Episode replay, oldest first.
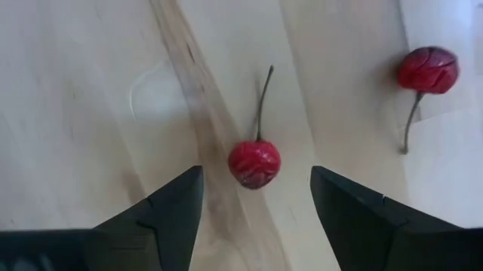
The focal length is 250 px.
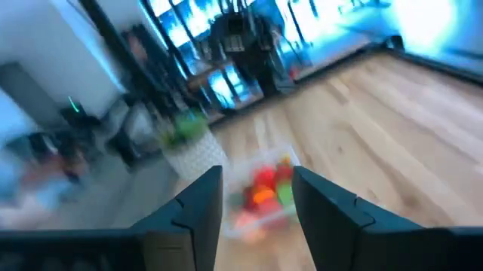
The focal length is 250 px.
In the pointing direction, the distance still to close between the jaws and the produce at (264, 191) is 27 centimeters.
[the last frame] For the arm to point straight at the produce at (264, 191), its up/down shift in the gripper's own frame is 19 centimeters down.
